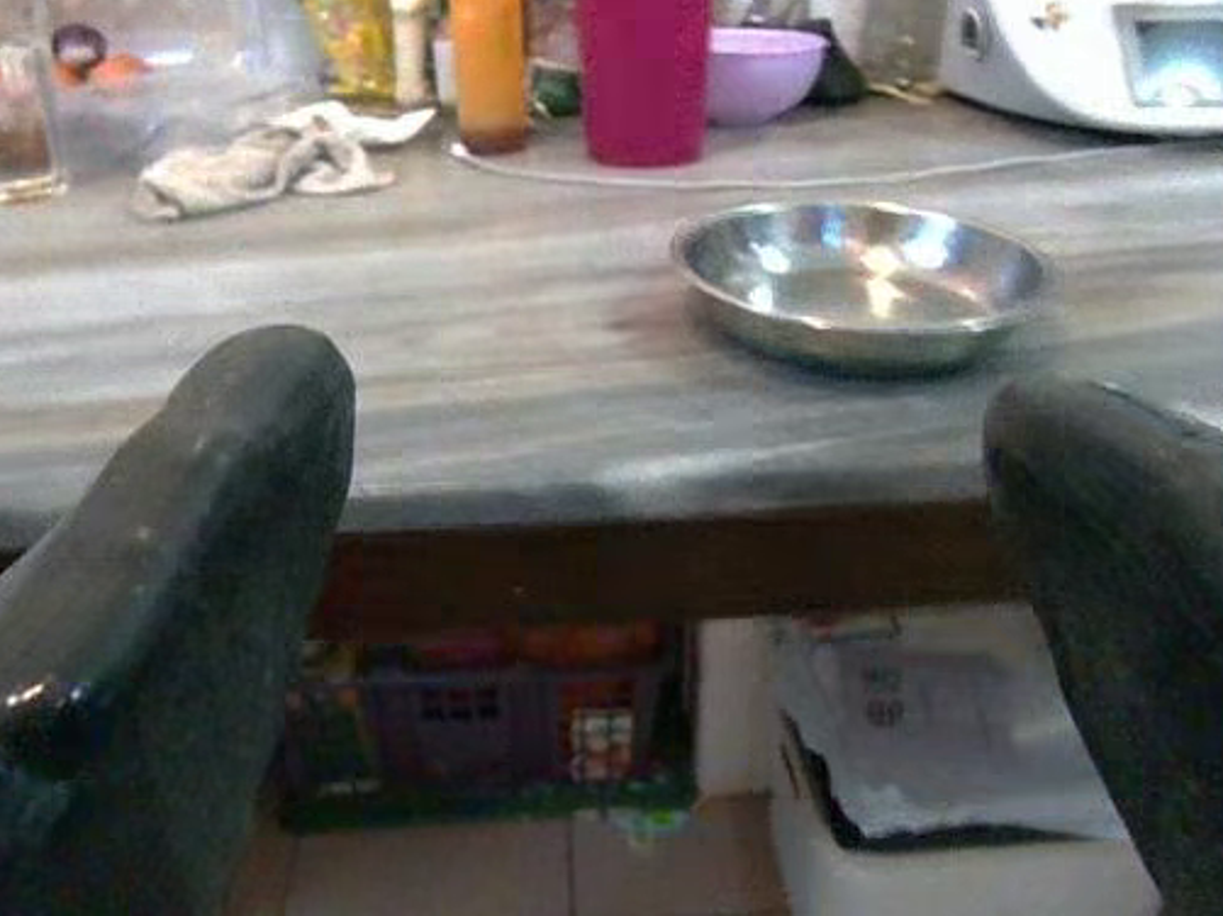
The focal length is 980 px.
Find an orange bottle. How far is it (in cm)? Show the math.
Pixel: (488, 37)
Opposite edges: (448, 42), (526, 40)
Apparent size = sqrt((526 - 448)^2 + (42 - 40)^2) = 78 px
Physical size: about 5.4 cm
Distance from the camera = focal length * physical size / apparent size = 980 * 5.4 / 78 = 67.8 cm
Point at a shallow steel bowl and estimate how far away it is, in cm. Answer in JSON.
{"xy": [863, 274], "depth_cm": 44.4}
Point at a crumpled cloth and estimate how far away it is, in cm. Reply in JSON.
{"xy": [269, 157], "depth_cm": 62.0}
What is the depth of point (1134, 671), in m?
0.076
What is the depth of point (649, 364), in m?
0.385
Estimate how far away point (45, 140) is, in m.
0.624
